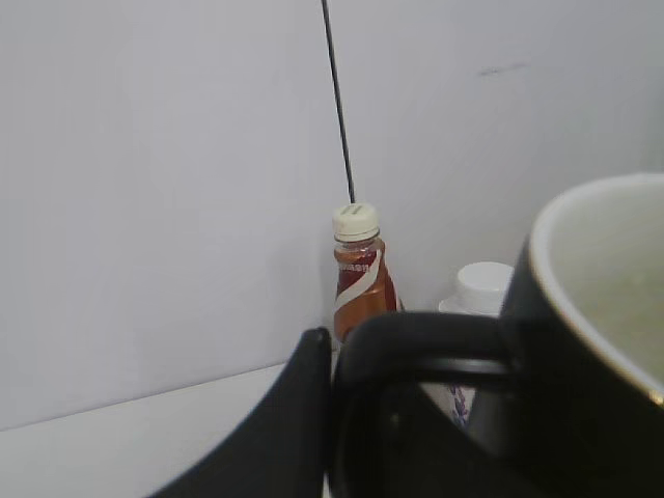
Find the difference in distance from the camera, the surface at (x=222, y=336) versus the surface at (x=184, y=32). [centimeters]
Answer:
7.7
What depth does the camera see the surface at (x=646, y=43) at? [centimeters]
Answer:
44.9
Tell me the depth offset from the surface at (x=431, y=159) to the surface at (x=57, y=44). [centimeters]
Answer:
-7.9
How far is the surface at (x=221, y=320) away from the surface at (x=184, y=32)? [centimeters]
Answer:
23.7
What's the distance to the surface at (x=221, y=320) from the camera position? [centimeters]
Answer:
45.3
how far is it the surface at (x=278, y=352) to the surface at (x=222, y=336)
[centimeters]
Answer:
5.4
